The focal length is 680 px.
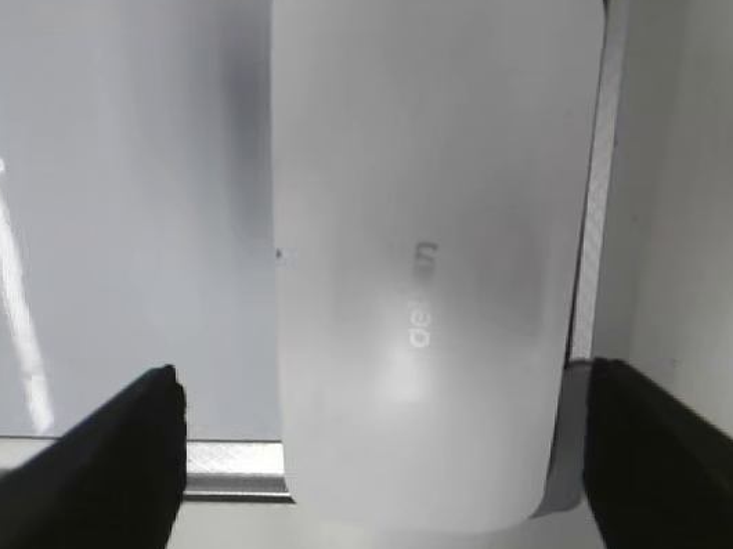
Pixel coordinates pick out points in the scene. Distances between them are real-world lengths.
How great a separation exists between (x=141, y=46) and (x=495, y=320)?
106 mm

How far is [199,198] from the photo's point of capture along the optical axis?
0.175 meters

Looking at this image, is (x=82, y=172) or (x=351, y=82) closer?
(x=351, y=82)

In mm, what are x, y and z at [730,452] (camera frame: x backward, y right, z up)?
(-87, 47, -23)

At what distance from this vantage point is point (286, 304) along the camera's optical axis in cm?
13.9

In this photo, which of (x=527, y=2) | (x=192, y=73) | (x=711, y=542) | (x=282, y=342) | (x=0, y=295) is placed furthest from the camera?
(x=0, y=295)

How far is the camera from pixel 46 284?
0.613ft

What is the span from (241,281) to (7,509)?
10.6 cm

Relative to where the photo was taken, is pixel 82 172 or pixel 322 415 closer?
pixel 322 415

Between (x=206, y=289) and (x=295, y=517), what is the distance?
78mm

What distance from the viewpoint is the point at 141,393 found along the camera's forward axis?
105mm

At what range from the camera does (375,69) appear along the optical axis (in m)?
0.125

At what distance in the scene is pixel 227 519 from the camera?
21.2 centimetres

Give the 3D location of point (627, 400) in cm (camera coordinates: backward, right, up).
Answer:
(-10.1, 3.9, -1.9)

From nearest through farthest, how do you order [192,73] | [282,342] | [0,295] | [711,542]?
1. [711,542]
2. [282,342]
3. [192,73]
4. [0,295]

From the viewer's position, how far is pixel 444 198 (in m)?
0.128

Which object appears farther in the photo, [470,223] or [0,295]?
[0,295]

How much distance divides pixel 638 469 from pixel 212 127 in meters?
0.123

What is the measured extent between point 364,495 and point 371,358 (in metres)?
0.037

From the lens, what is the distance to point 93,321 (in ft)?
0.620

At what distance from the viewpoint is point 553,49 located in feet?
0.393

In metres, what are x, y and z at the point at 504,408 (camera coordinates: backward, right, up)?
(-0.142, 0.029, -0.028)

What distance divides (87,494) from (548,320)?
87 millimetres
